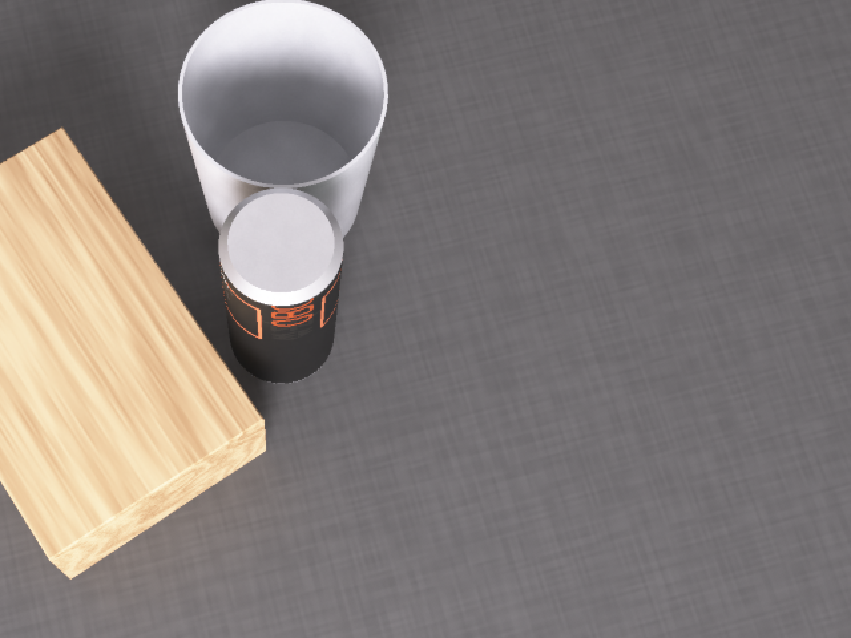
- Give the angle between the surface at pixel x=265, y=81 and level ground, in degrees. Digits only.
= 87
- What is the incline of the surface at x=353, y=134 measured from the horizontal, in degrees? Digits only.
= 87
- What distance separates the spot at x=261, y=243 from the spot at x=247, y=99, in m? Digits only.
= 0.153
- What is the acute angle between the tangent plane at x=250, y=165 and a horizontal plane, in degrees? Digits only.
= 0
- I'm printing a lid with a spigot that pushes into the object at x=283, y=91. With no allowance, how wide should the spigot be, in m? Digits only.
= 0.091
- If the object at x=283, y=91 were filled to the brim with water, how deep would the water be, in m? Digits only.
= 0.111
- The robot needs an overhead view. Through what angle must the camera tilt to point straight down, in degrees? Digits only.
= 19
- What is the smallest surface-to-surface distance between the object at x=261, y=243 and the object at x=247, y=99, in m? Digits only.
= 0.006
